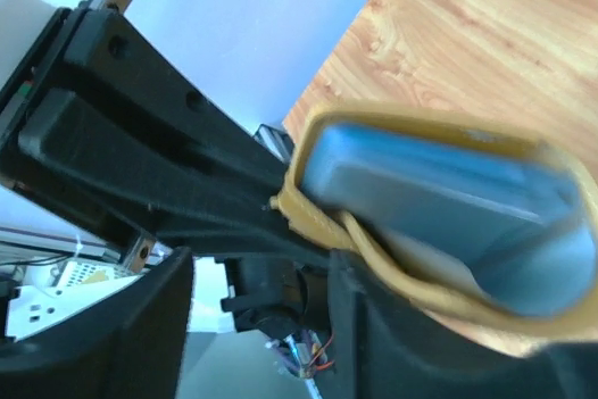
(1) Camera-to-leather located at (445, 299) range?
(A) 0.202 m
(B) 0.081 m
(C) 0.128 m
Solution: C
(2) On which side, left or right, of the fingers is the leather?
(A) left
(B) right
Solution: B
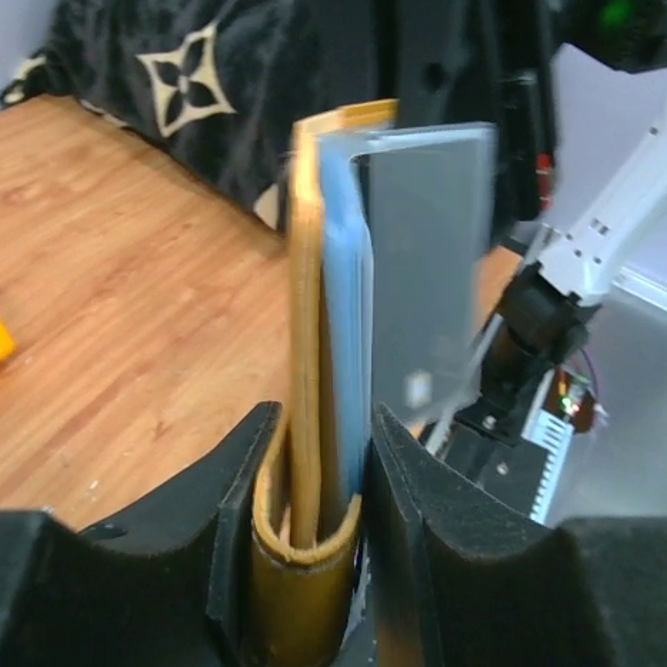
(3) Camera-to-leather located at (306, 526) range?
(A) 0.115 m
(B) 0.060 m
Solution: A
